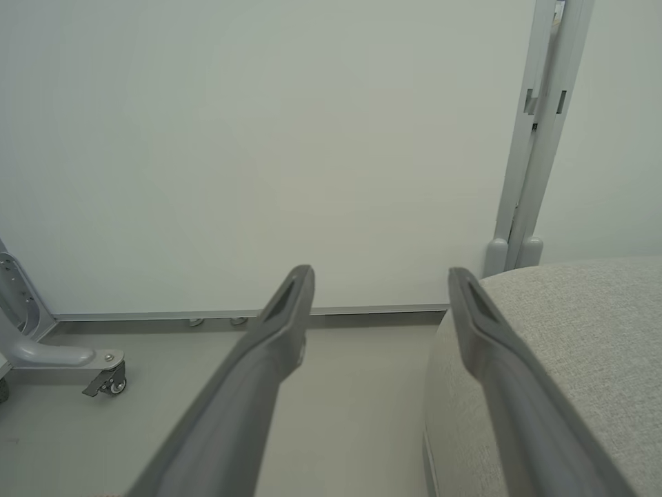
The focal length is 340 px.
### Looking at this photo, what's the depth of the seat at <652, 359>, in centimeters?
Close to 22.0 centimeters.

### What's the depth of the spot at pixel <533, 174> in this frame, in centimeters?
55.4 centimeters.

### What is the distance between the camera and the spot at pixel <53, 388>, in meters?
Roughly 0.709 meters.

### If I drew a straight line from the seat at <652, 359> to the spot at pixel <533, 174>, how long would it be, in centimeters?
About 41.1 centimeters.

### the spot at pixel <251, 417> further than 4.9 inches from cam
nope

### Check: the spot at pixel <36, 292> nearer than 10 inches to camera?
nope

